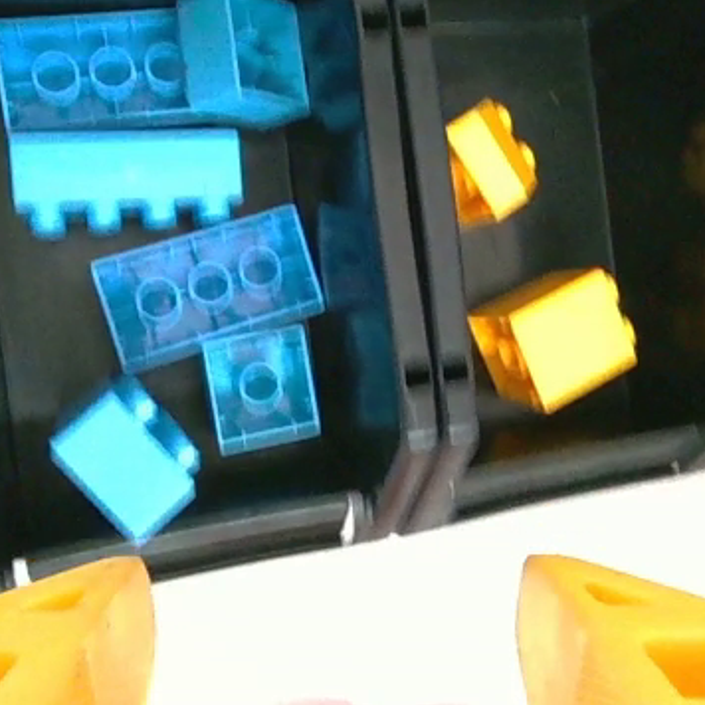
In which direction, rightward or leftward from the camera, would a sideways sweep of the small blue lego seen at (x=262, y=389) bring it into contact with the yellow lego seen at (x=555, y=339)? rightward
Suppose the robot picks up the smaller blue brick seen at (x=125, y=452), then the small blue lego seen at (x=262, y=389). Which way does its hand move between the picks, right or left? right
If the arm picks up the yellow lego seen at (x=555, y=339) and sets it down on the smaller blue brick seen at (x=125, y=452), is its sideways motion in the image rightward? no
